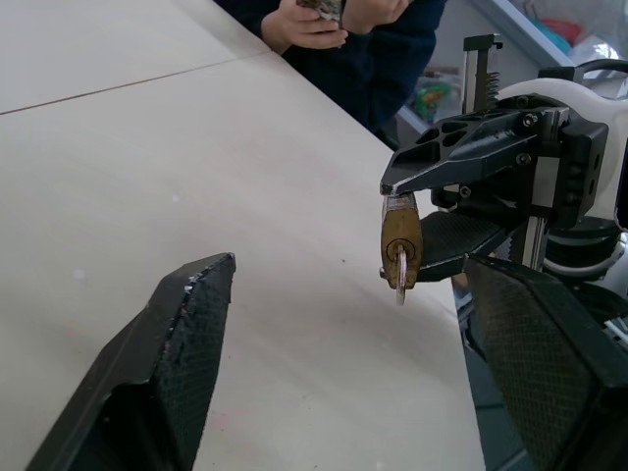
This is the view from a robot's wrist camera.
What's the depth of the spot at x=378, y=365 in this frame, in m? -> It's 0.269m away.
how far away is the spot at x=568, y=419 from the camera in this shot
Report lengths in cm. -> Somewhere near 6.1cm.
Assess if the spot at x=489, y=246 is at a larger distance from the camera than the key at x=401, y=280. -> yes
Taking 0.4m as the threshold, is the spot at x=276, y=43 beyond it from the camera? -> yes
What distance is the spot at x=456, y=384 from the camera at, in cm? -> Around 31.8cm.
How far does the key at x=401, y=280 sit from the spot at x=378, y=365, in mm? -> About 175mm, straight-line.
